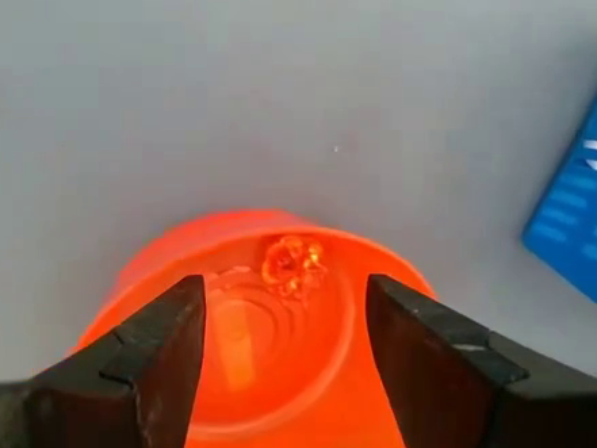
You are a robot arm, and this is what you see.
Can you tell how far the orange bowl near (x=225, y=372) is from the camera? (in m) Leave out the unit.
0.160
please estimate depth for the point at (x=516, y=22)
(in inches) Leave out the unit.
6.2
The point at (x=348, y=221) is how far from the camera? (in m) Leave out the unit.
0.163
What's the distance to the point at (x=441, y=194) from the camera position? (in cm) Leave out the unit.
17.2
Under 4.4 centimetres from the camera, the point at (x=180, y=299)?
No.
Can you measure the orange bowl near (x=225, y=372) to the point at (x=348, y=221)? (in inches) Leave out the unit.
2.8
